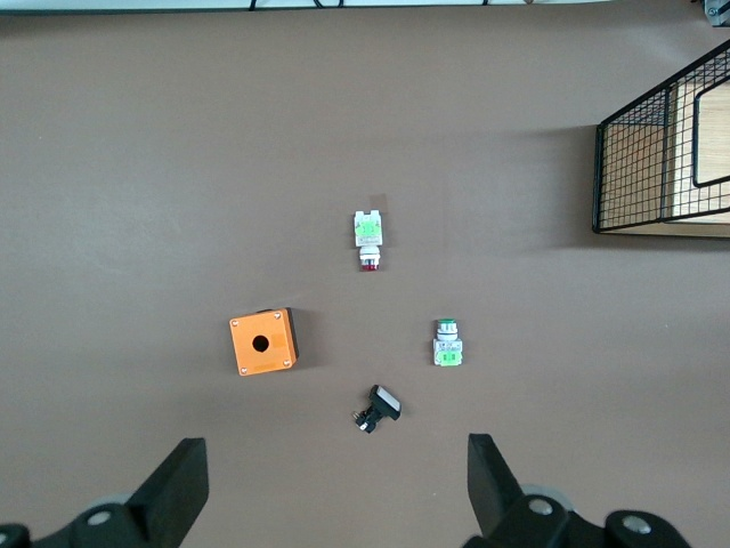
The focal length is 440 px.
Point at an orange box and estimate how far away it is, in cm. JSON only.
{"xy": [265, 339], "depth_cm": 58.6}
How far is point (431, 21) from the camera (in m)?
0.629
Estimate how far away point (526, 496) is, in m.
0.114
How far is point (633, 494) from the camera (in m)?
0.648
